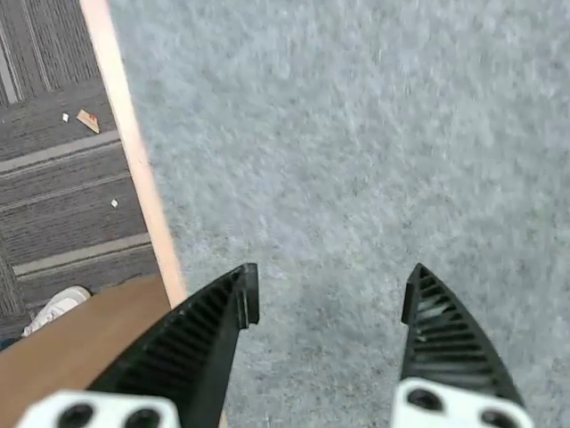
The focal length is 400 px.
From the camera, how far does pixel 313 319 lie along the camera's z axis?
0.589 feet

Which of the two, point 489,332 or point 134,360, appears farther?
point 489,332

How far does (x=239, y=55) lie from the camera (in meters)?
0.167

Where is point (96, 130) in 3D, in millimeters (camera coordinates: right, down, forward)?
(-393, -174, 892)

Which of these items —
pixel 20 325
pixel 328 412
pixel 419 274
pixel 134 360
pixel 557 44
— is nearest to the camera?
pixel 134 360

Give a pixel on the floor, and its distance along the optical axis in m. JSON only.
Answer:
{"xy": [53, 134], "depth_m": 0.903}

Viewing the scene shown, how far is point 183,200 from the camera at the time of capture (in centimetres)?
17.7

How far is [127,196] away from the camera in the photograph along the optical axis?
0.907m

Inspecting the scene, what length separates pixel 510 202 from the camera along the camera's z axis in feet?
0.545

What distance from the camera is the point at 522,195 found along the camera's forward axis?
165mm

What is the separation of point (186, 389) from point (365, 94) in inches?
5.04

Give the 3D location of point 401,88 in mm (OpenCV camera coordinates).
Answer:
(50, -49, 163)

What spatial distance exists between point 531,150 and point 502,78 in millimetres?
31

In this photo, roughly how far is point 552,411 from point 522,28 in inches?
6.37

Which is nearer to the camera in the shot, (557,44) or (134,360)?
(134,360)

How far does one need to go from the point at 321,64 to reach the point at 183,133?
64 mm

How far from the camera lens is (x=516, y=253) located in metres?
0.169

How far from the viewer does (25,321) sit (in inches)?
38.02
